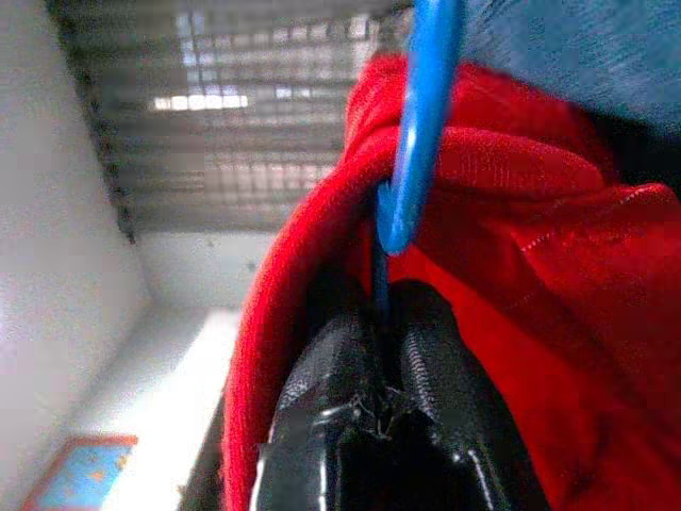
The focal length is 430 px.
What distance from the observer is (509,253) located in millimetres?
106

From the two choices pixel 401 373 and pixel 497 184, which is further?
pixel 497 184

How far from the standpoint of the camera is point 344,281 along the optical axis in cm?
8.3

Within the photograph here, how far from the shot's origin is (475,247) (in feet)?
0.35

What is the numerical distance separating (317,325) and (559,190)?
6.8cm

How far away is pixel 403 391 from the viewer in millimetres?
66

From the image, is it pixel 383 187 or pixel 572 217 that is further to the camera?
pixel 572 217

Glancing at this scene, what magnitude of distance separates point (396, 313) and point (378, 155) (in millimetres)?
30

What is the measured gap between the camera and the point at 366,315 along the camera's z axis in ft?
0.25

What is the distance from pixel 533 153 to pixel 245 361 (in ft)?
0.25

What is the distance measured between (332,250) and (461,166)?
35mm

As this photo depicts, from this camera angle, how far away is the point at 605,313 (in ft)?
0.34

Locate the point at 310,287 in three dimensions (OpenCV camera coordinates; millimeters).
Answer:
(-6, 7, 82)

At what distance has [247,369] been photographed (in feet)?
0.24

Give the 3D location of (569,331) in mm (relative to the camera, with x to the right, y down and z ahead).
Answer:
(60, 20, 110)

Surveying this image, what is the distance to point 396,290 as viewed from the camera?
88mm
